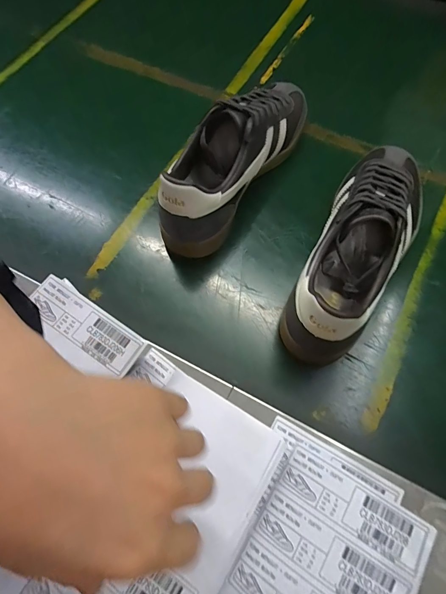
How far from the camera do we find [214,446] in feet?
0.930

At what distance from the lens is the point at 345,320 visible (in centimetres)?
27.0

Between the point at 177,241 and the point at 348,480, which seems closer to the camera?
the point at 348,480

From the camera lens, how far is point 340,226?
317 mm

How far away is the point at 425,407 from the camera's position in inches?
34.97

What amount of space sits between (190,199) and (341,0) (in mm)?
586

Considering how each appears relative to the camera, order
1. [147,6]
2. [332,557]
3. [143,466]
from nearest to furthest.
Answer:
[143,466] < [332,557] < [147,6]

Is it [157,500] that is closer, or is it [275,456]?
[157,500]

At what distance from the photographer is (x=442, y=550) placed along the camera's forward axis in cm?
27.3

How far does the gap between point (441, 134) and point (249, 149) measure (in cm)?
57.2

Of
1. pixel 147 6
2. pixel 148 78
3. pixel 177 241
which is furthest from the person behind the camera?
pixel 147 6

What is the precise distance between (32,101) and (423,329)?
1026 millimetres

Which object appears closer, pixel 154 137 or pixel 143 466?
pixel 143 466

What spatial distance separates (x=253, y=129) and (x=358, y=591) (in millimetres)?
410

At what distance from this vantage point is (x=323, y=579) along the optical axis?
25.0 cm

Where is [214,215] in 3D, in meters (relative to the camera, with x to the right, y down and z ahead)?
(-0.009, -0.086, 0.352)

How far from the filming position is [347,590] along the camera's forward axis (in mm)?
247

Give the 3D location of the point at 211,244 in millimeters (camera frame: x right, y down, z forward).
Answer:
(-13, -61, 387)

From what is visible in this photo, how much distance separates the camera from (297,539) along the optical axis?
0.861 feet

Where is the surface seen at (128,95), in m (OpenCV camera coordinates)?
(-0.156, -0.335, 0.555)

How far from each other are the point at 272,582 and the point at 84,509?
0.705 ft

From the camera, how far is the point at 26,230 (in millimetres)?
746

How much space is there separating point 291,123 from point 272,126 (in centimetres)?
5.0
